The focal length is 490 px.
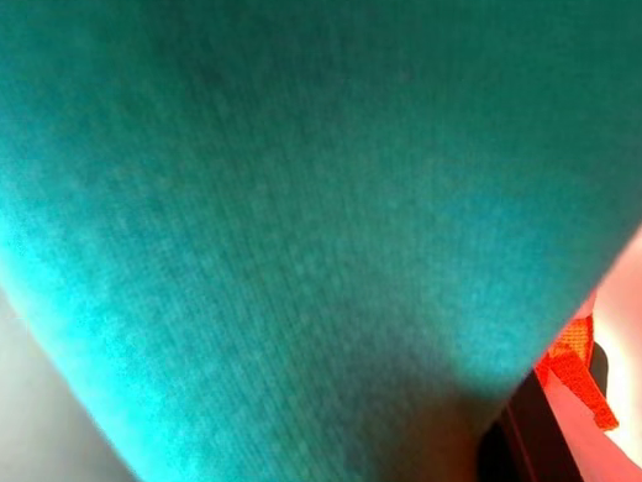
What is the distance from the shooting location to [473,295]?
60 millimetres

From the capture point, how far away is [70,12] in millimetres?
46

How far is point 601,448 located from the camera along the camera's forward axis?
0.075m

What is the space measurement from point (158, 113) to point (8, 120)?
15 millimetres

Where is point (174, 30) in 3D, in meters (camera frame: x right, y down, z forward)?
(-0.014, -0.021, 0.047)

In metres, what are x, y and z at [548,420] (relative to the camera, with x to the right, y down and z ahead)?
(0.031, 0.025, 0.066)

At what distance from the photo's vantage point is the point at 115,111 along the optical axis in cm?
5.0

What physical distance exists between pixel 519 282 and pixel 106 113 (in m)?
0.052

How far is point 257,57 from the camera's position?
0.049 meters

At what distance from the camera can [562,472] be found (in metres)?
0.062

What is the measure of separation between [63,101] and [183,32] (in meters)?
0.014

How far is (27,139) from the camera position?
0.050 m

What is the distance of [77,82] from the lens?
4.9cm

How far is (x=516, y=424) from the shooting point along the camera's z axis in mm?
65

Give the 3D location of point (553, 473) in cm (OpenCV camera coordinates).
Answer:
(3.0, 3.0, 6.2)

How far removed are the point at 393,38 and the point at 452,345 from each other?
37 mm
